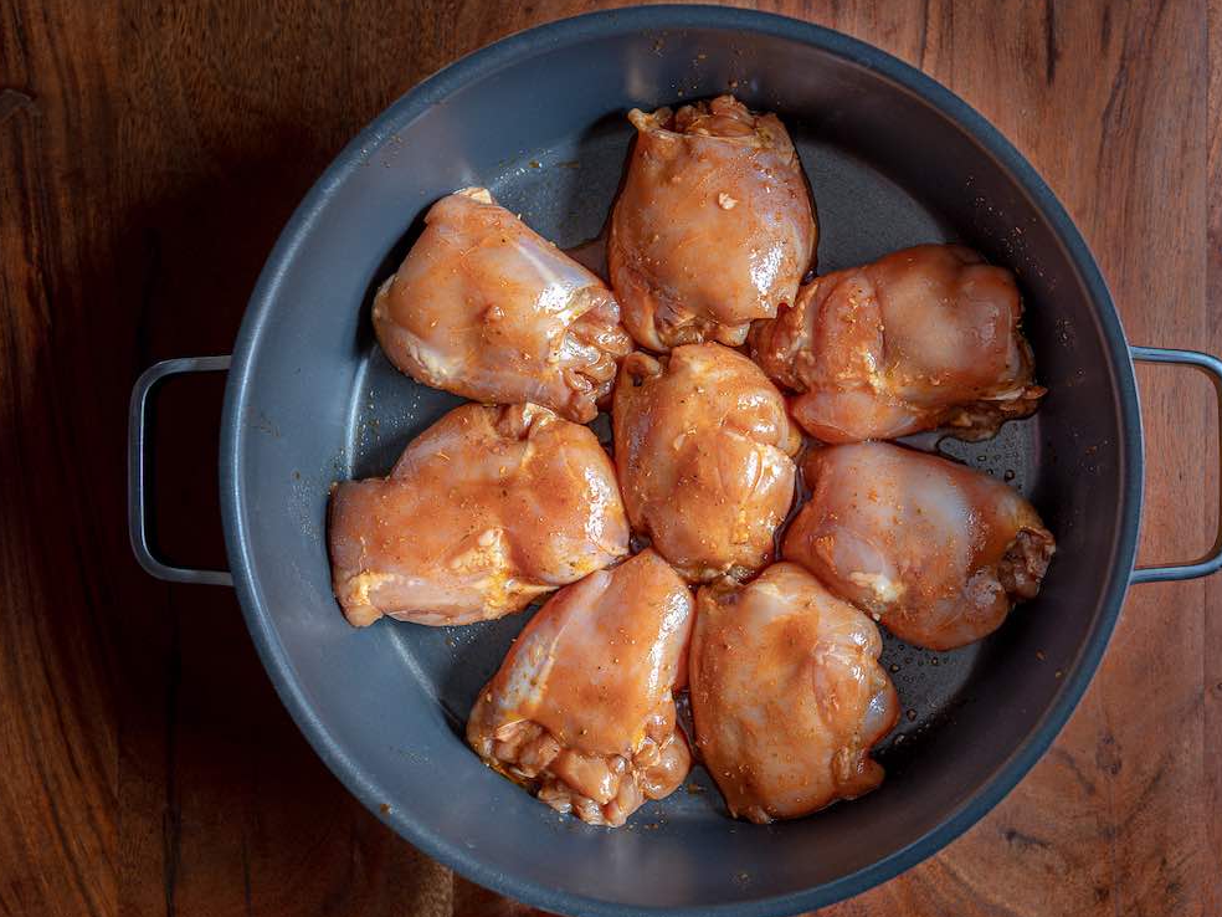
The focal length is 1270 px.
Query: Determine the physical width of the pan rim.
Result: About 0.293 meters
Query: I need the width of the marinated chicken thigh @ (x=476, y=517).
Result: About 0.073 meters
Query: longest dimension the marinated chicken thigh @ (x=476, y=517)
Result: About 0.105 meters
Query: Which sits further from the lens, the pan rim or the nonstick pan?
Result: The nonstick pan
